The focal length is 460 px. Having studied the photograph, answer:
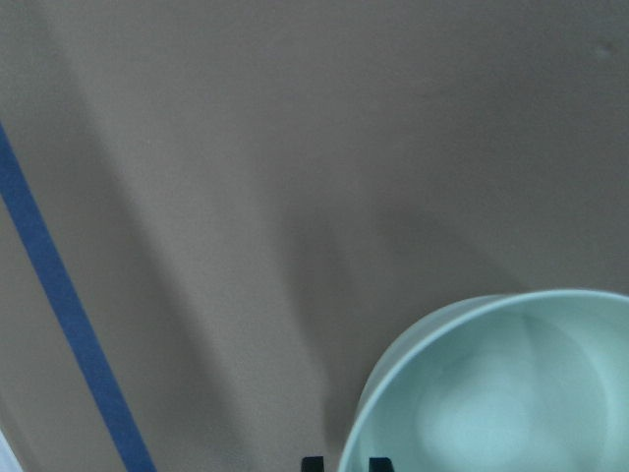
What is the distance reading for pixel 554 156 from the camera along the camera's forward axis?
15.8 cm

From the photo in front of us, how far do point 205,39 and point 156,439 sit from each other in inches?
5.51

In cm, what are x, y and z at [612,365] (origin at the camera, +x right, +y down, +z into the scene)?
(10.8, 4.6, 16.4)

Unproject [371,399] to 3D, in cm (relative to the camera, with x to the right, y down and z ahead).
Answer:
(2.0, 5.7, 16.1)

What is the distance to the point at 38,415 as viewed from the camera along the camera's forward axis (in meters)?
0.16

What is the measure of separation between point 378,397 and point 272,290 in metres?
0.05

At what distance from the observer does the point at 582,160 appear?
0.16 metres

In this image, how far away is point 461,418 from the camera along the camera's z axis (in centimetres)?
16.7

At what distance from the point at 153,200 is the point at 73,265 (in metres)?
0.04

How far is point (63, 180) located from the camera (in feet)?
0.51

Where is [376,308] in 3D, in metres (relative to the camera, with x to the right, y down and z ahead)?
(0.022, 0.025, 0.161)

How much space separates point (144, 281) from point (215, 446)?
65mm

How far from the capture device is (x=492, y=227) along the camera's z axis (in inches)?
6.29

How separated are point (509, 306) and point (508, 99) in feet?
0.23

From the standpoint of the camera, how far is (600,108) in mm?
157

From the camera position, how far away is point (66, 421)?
0.533 feet

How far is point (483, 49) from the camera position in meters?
0.15
